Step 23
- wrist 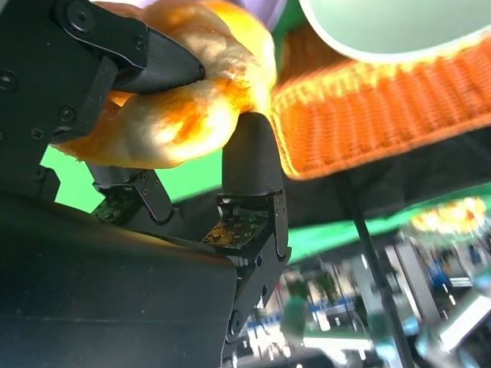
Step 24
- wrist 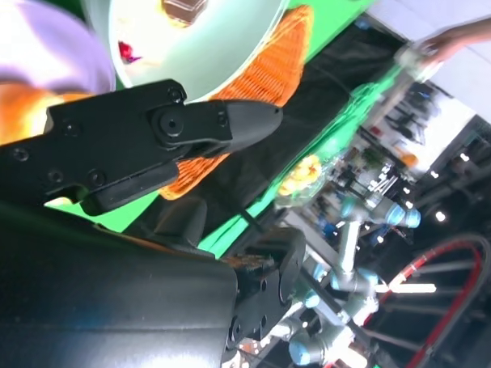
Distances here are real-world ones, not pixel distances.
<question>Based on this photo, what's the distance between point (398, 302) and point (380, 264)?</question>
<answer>86.8cm.</answer>
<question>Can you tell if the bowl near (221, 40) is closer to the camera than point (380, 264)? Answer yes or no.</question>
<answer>Yes.</answer>
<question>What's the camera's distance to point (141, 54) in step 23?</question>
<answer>7.7cm.</answer>
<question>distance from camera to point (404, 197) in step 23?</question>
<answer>78.5cm.</answer>
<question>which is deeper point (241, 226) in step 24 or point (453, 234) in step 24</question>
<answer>Point (453, 234) in step 24.</answer>
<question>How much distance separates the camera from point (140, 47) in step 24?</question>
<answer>31.5cm.</answer>
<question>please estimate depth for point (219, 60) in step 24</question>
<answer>34.2cm.</answer>
